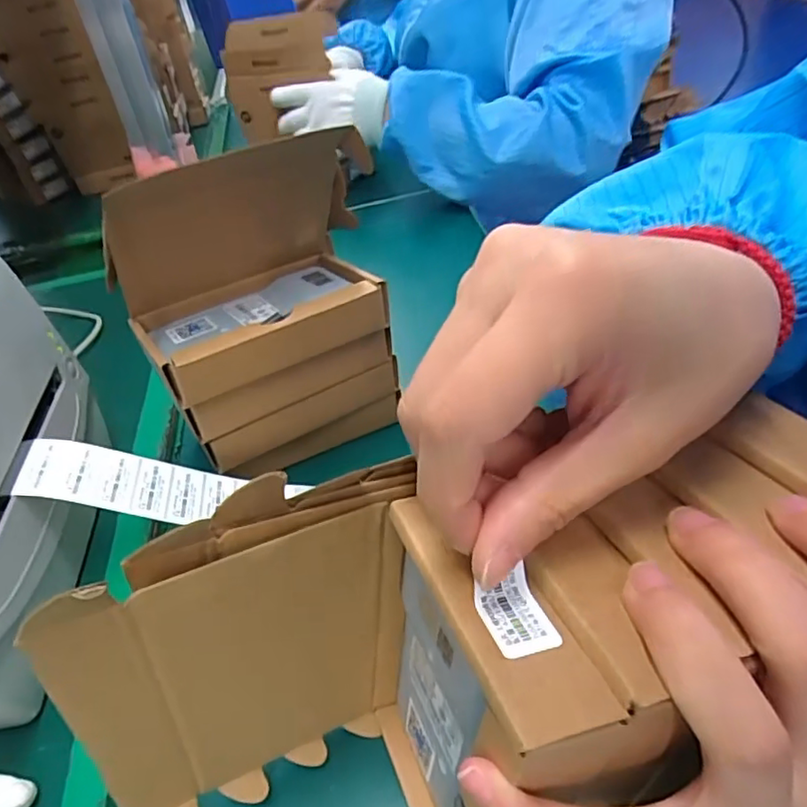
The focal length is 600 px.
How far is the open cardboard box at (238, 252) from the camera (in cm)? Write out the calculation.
Endpoints: (230, 151), (230, 391)
Real size ≈ 13.4 cm
Apparent size = 391 − 151 = 240 px
Distance from the camera = focal length × real size ÷ apparent size = 600 × 13.4 ÷ 240 = 33.5 cm
